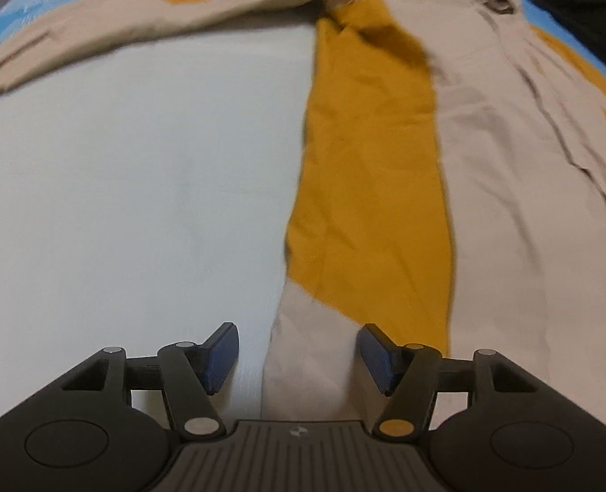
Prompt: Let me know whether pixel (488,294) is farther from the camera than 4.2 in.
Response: Yes.

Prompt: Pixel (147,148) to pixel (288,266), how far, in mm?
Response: 135

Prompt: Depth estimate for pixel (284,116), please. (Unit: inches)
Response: 9.5

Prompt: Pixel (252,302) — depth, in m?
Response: 0.181

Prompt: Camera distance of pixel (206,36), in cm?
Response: 27.9

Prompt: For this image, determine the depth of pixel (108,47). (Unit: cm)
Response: 26.0

